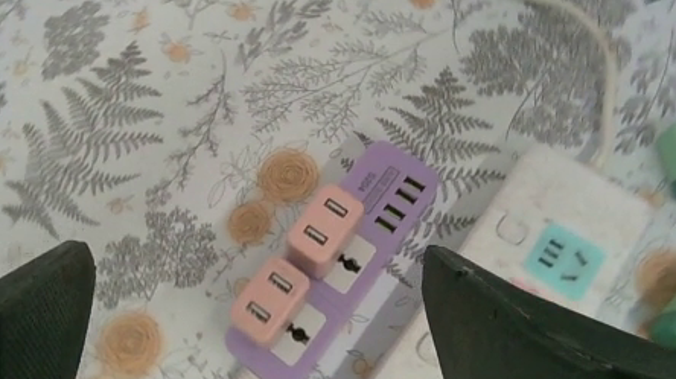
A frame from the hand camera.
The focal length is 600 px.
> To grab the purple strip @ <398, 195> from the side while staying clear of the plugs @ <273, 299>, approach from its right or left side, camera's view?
right
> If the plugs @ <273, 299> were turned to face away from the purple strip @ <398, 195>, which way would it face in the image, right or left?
left
